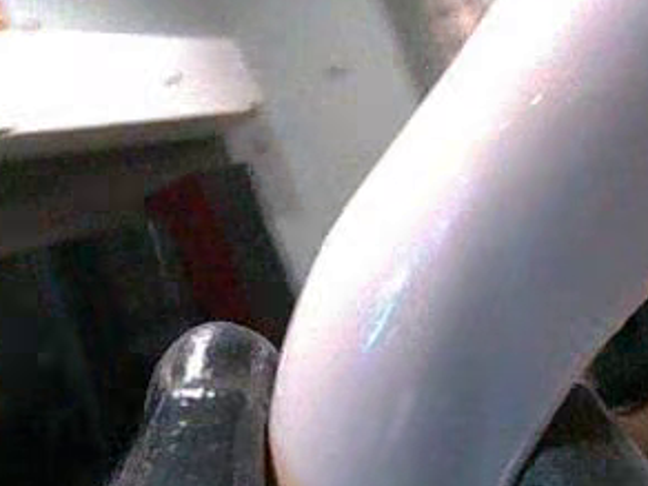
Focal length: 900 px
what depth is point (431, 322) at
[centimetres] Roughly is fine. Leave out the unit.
6
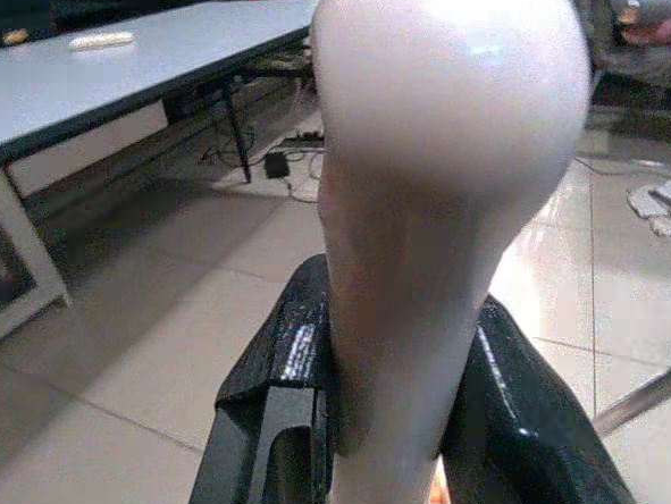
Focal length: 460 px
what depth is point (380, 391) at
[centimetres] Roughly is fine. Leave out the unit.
6
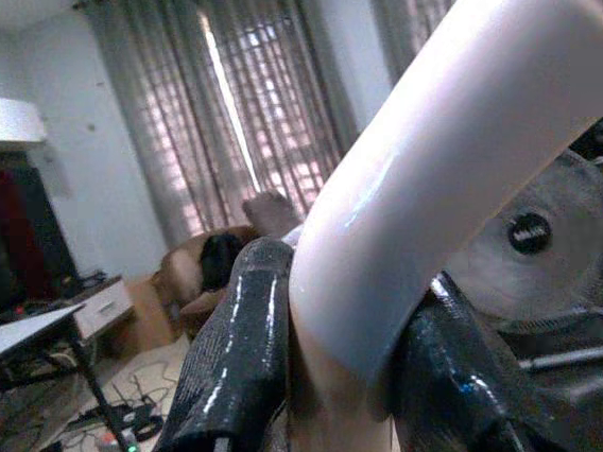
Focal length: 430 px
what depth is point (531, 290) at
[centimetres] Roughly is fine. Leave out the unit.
98
